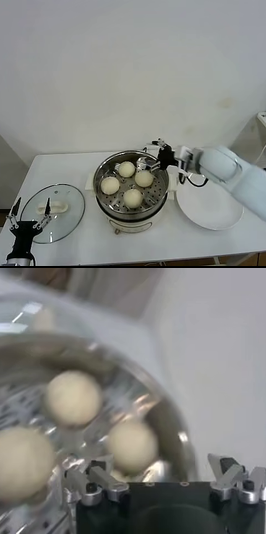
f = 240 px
distance camera the spot at (x=257, y=298)
=> Close to 48.6 cm.
How far away does the spot at (x=223, y=413) sit from the point where this was shot?
=> The depth is 54.6 cm.
What distance is the spot at (x=254, y=306) from the camera at?
=> Estimated at 49.4 cm.
how much deeper in the frame is the spot at (x=73, y=378) than the spot at (x=51, y=495)
=> 5.7 cm behind.
From the camera's viewpoint, is the spot at (x=16, y=343) closer in than the spot at (x=188, y=402)?
=> yes
The spot at (x=51, y=495) to the spot at (x=254, y=306), how far?
=> Straight line: 51.8 cm.
